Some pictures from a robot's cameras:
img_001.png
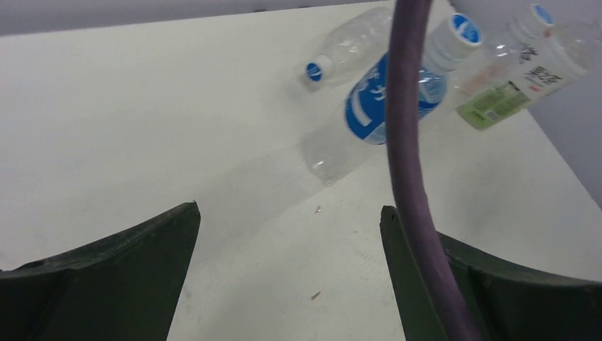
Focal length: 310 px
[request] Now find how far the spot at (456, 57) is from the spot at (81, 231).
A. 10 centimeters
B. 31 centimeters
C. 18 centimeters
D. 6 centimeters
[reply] B
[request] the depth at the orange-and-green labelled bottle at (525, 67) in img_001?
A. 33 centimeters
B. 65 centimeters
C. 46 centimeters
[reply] C
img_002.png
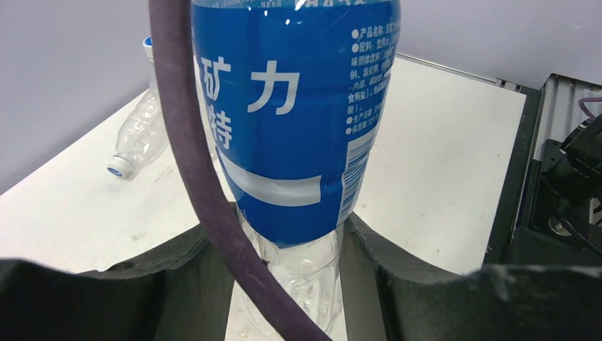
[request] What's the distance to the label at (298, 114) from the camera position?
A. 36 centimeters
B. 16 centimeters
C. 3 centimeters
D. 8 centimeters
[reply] D
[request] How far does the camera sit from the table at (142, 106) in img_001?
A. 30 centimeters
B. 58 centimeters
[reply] A
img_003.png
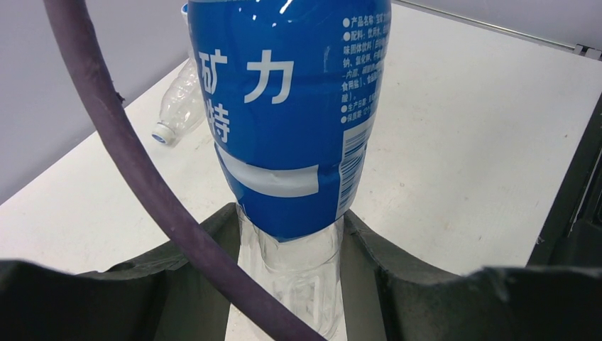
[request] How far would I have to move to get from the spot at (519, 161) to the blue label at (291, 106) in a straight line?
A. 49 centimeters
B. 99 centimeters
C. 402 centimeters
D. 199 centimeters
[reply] A
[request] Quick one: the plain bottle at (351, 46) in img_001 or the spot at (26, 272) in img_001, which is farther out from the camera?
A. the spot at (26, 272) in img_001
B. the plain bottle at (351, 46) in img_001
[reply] B
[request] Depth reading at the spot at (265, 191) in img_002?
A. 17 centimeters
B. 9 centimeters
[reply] B
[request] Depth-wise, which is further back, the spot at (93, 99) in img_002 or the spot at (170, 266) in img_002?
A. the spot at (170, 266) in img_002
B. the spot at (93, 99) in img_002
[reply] B
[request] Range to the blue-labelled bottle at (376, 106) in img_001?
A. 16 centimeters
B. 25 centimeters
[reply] B
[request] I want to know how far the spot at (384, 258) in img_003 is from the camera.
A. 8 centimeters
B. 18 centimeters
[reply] A
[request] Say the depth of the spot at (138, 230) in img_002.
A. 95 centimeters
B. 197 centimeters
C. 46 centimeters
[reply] C
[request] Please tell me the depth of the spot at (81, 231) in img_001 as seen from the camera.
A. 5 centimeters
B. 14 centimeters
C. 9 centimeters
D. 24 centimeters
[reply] D
